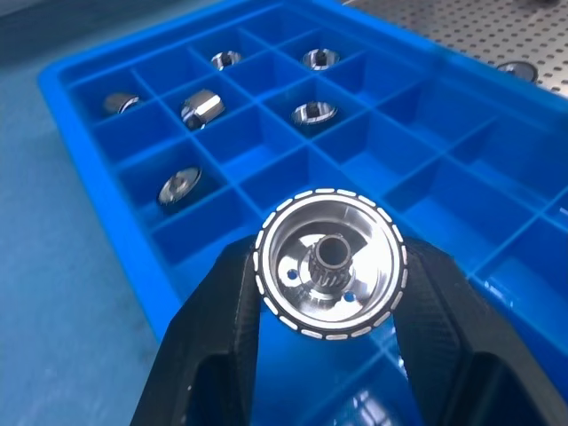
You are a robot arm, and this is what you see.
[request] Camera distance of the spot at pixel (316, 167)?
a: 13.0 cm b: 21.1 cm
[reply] b: 21.1 cm
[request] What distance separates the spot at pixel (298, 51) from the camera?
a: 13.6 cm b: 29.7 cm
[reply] b: 29.7 cm
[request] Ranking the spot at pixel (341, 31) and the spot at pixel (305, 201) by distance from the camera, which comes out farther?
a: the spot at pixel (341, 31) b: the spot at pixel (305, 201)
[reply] a: the spot at pixel (341, 31)
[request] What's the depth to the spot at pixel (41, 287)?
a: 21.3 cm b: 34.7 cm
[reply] a: 21.3 cm
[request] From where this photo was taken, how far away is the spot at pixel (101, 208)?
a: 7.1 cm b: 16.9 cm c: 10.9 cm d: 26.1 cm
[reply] b: 16.9 cm
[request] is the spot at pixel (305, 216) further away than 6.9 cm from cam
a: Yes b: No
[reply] a: Yes
